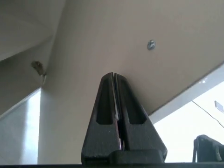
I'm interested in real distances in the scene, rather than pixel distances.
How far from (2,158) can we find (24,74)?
33.1 centimetres

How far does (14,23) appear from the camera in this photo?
1.364 ft

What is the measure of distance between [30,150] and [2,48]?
454mm

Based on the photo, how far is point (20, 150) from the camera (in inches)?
22.99

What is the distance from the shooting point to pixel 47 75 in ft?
1.831

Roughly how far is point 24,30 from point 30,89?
272 mm

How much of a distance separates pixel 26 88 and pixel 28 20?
27.9 centimetres

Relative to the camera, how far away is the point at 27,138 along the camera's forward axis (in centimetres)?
62.4

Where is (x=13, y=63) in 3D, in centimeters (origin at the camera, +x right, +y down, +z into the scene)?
(-41.3, -8.7, 61.3)

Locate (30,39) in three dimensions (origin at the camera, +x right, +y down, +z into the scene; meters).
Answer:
(-0.227, -0.125, 0.411)

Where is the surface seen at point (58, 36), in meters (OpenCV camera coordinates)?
(-0.165, -0.146, 0.459)

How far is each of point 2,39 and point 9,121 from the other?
40.0 centimetres

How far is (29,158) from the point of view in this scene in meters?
0.594

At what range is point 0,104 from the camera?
520mm

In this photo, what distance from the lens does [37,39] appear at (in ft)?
1.399

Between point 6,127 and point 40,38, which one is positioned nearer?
point 40,38

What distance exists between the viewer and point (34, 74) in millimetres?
610

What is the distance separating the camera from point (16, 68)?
2.025 ft

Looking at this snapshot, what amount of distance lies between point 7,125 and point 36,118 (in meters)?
0.117

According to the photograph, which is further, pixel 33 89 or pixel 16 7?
pixel 33 89

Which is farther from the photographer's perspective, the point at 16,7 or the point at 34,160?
the point at 34,160
